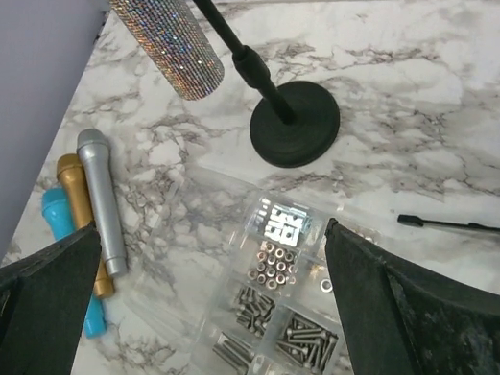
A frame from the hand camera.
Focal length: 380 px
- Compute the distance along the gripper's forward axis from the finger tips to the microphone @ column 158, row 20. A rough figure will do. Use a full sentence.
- Ignoring sideways offset, the microphone @ column 158, row 20 is ahead of the fingertips along the gripper's pointing direction by 14 cm.
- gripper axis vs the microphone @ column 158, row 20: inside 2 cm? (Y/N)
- N
